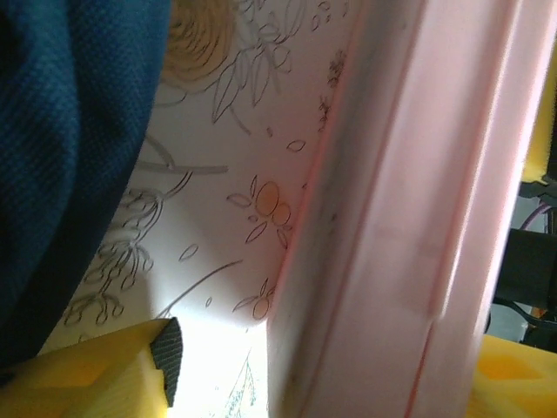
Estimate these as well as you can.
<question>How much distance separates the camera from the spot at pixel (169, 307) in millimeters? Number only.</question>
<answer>102</answer>
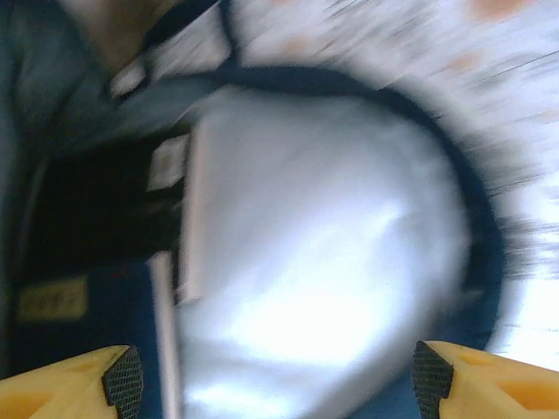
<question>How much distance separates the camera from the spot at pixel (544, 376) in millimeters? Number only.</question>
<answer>71</answer>
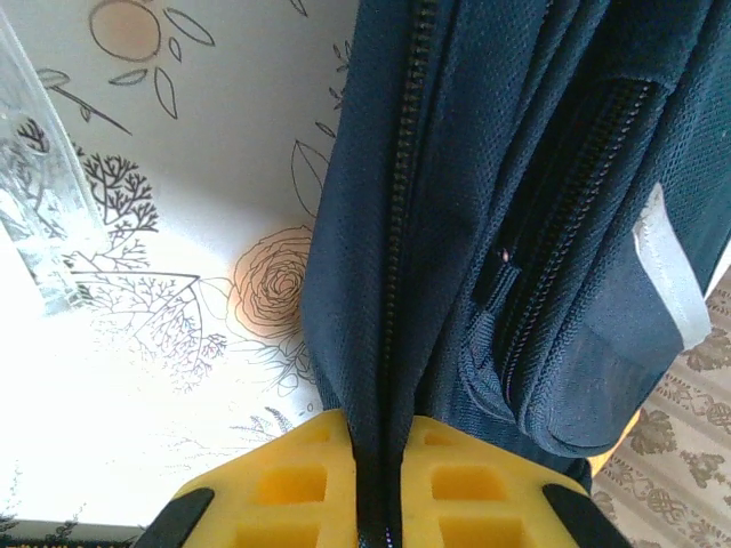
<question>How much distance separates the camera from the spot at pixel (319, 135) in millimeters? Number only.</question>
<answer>124</answer>
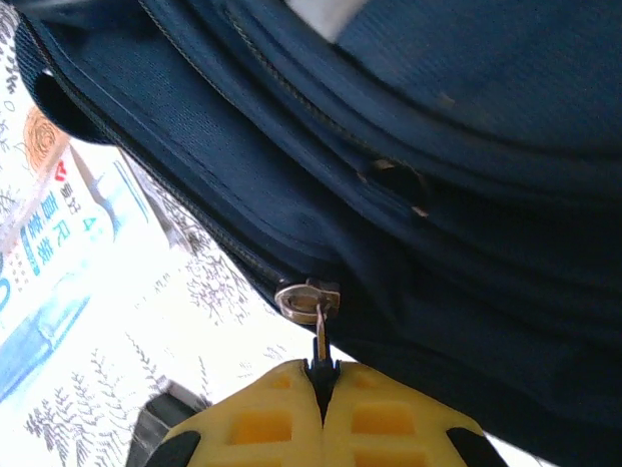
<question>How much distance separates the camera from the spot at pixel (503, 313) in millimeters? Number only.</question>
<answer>77</answer>
